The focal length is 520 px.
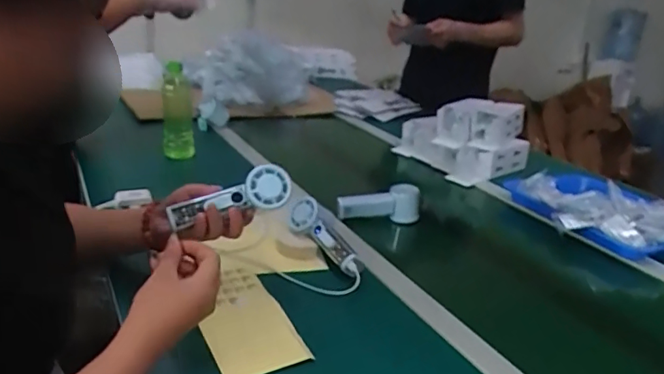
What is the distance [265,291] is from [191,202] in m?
0.178

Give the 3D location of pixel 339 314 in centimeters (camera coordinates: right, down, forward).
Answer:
(1.0, 17.0, 70.1)

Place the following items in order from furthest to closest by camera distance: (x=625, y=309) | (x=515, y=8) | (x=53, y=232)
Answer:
1. (x=515, y=8)
2. (x=625, y=309)
3. (x=53, y=232)

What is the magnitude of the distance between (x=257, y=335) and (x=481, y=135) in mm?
832

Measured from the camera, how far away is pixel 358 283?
72.8 centimetres

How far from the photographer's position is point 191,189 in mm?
668

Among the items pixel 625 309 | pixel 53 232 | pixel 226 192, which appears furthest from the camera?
pixel 625 309

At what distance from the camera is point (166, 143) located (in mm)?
1297

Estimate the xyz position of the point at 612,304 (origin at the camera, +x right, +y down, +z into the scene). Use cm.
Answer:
(50.2, 21.0, 93.9)

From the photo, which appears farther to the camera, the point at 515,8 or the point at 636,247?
the point at 515,8

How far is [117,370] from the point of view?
468 mm

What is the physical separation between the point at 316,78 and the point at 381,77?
0.860m

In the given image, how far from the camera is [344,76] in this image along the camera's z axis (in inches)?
86.24

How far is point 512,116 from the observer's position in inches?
50.95

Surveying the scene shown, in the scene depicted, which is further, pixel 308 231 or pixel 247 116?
pixel 247 116

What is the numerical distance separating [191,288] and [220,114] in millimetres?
1041

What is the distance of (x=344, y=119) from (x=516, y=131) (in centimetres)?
57.0

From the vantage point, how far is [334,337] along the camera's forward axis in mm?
686

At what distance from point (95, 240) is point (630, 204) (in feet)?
3.075

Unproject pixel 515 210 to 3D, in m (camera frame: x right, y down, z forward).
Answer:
(0.394, 0.051, 1.123)

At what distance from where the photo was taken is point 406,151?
4.607ft

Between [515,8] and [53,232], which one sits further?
[515,8]

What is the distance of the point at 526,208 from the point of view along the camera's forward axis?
1039 mm
